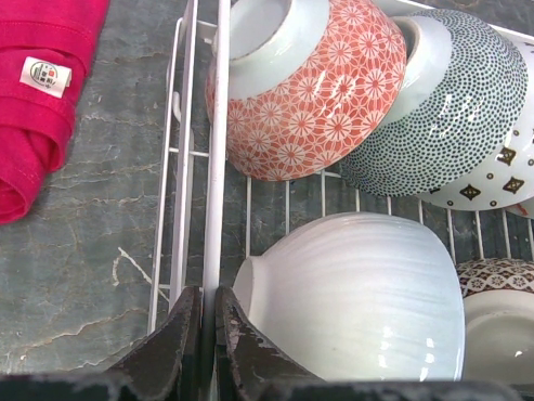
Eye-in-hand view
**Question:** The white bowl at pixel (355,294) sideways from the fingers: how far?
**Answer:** right 0.051 metres

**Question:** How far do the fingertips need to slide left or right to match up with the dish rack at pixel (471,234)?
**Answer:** right 0.228 metres

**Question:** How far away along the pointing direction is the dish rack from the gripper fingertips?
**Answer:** about 0.156 metres

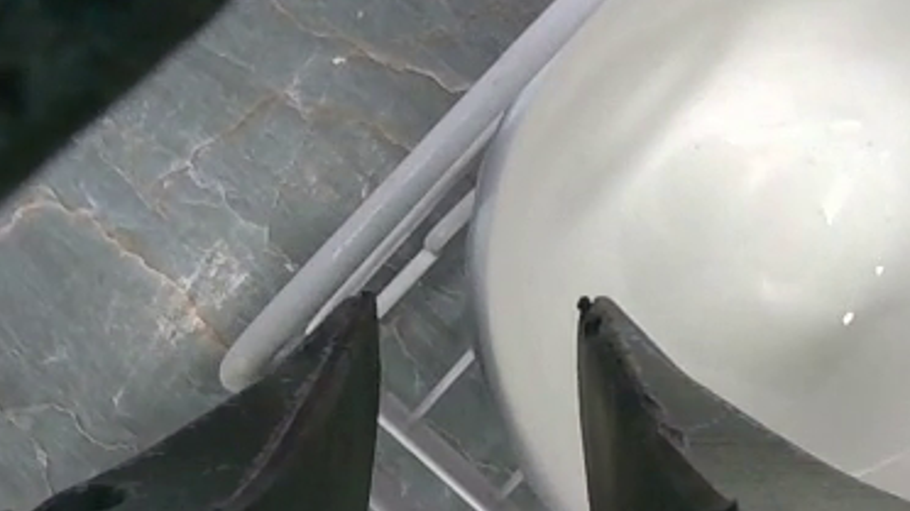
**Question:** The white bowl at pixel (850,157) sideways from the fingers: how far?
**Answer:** right 0.071 metres

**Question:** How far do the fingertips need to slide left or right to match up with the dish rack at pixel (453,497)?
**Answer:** left 0.008 metres

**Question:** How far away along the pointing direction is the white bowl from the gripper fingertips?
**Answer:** about 0.042 metres

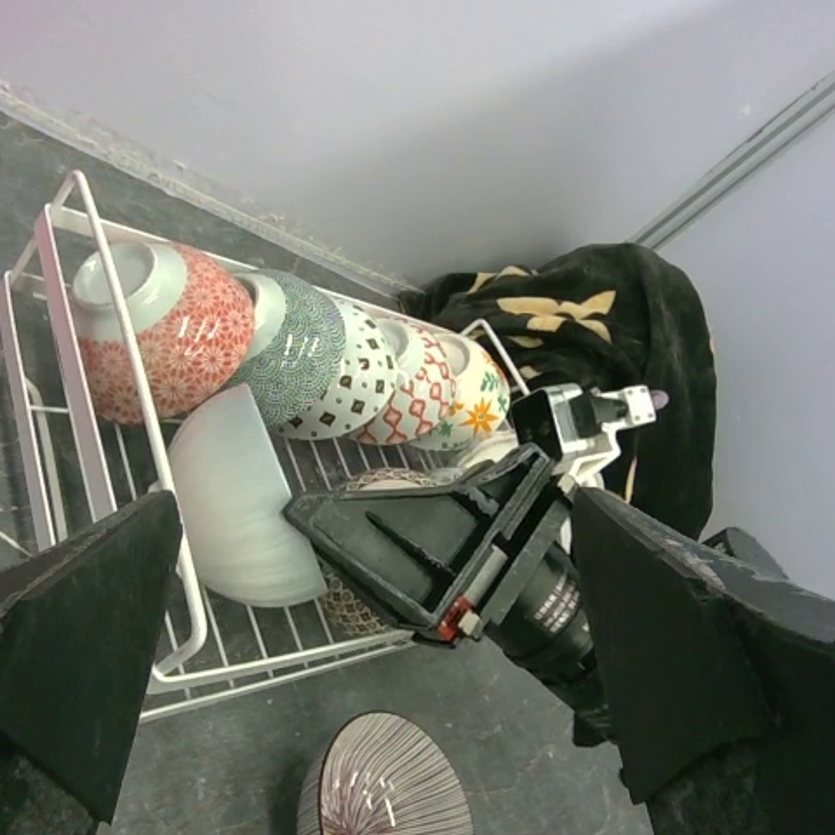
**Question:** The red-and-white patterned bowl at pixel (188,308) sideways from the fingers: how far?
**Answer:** left 0.097 metres

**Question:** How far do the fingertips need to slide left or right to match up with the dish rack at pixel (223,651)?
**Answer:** left 0.091 metres

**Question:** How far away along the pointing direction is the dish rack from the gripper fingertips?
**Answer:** about 0.069 metres

